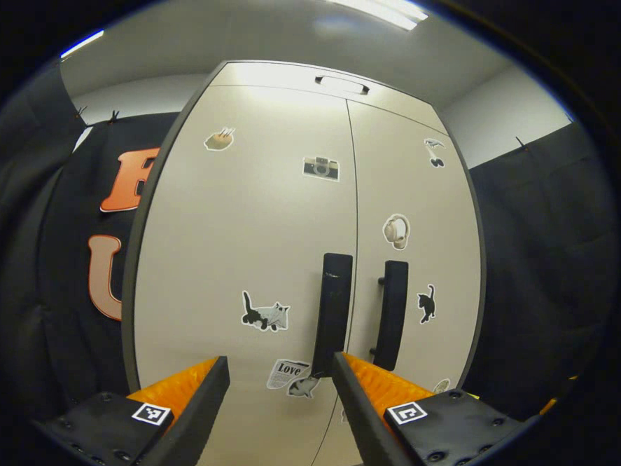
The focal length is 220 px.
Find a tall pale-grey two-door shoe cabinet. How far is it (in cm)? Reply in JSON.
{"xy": [281, 245], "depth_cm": 25.3}
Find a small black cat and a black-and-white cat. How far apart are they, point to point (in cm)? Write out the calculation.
Small black cat: pixel (426, 303), depth ≈ 25.4 cm
Black-and-white cat: pixel (265, 313), depth ≈ 23.9 cm
Gap across the image ≈ 21.6 cm
Depth gap = 25.4 − 23.9 = 1.5 cm
Total distance = √(gap across the image² + depth gap²) = √(21.6² + 1.5²) = 21.7 cm
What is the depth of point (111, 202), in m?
0.670
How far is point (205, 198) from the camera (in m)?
0.254
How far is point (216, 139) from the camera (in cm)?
27.0
